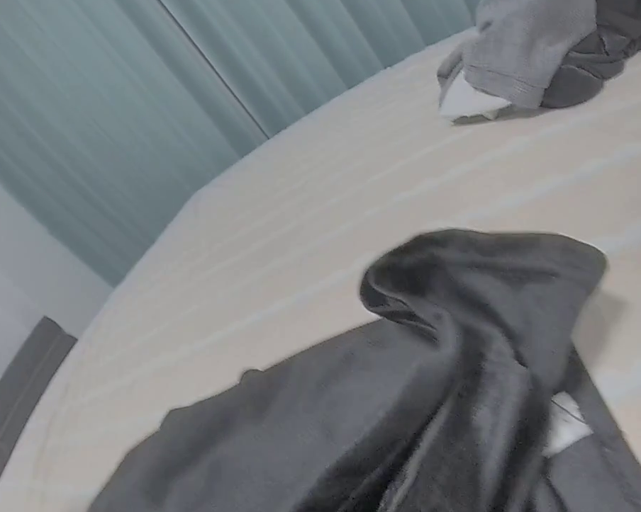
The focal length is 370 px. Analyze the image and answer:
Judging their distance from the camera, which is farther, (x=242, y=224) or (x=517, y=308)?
(x=242, y=224)

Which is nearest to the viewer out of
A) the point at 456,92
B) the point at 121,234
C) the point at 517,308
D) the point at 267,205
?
the point at 517,308

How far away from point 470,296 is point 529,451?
0.07m

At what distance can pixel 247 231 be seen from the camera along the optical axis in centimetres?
55.4

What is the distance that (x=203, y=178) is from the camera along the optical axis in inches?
75.15

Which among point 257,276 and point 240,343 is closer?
point 240,343

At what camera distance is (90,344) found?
0.80 meters

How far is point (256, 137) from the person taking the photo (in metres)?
1.74

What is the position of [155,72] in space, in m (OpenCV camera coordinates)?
(-0.759, -0.851, 1.618)

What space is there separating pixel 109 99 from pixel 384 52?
51.28 inches

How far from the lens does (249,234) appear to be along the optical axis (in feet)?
1.76

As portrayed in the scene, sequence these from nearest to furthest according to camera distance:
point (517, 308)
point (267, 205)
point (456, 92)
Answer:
point (517, 308)
point (456, 92)
point (267, 205)

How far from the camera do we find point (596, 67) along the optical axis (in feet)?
0.94

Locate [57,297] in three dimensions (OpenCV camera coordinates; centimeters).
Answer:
(-170.4, 18.5, 216.4)

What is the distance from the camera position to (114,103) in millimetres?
1729

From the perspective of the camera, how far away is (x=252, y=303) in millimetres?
352

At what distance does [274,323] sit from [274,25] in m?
1.52

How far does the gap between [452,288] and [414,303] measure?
1.8 centimetres

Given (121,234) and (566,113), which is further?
(121,234)

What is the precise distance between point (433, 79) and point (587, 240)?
1.895 ft

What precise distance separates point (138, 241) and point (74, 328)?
0.71m

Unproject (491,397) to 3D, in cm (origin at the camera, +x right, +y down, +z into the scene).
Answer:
(6.2, 5.0, 11.7)

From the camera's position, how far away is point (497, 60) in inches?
11.72
